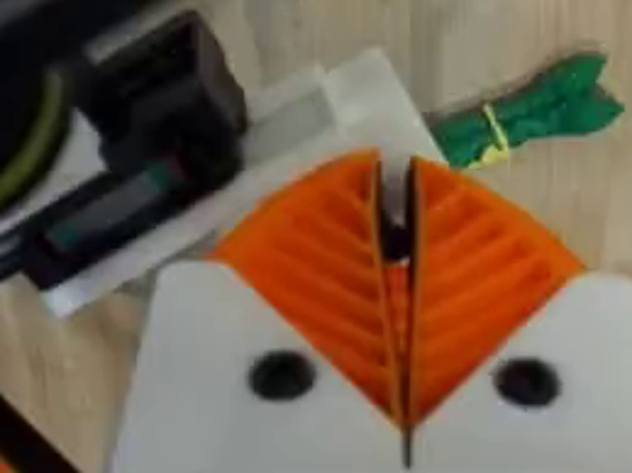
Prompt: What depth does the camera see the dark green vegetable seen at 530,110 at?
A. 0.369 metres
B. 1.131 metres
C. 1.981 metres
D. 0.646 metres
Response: A.

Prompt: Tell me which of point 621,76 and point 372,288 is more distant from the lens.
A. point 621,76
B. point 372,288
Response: A.

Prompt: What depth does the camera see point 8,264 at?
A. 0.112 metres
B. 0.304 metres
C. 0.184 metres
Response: C.

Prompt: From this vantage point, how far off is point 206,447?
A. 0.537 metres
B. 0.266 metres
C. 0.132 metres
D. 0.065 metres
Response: C.

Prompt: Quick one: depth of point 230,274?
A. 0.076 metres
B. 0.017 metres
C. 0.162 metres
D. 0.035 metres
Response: C.

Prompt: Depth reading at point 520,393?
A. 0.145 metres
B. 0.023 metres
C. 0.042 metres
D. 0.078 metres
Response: A.

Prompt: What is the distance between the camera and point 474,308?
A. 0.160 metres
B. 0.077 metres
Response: A.

